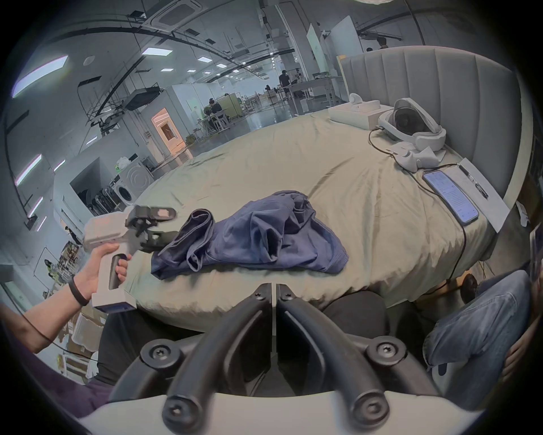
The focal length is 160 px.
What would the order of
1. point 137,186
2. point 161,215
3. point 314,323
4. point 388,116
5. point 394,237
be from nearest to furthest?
point 314,323, point 394,237, point 161,215, point 388,116, point 137,186

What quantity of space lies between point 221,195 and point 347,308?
0.450 m

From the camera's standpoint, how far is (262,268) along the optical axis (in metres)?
0.260

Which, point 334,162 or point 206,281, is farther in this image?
point 334,162

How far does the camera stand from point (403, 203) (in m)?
0.248

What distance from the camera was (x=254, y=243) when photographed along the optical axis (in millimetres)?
252

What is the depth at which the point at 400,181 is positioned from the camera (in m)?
0.287

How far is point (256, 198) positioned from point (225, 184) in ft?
0.621

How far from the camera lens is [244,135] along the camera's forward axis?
1033 mm

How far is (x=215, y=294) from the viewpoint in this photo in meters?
0.251

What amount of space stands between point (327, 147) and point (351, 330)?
1.719 ft

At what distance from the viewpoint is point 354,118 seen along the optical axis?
54.7cm

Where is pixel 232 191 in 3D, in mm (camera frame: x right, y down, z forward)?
(-120, -83, 487)

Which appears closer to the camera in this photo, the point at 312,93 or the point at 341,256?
the point at 341,256

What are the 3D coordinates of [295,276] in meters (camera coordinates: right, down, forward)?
(0.036, 0.090, 0.233)

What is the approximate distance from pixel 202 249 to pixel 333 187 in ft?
1.017

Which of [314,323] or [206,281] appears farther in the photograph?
[206,281]

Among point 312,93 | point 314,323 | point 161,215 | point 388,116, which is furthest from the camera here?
point 312,93

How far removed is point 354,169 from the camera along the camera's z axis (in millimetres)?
367

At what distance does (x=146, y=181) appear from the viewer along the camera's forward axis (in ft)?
7.682

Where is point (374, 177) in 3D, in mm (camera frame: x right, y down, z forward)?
(244, -95, 323)

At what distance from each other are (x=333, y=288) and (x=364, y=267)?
5.5 cm

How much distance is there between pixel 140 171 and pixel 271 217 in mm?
3198
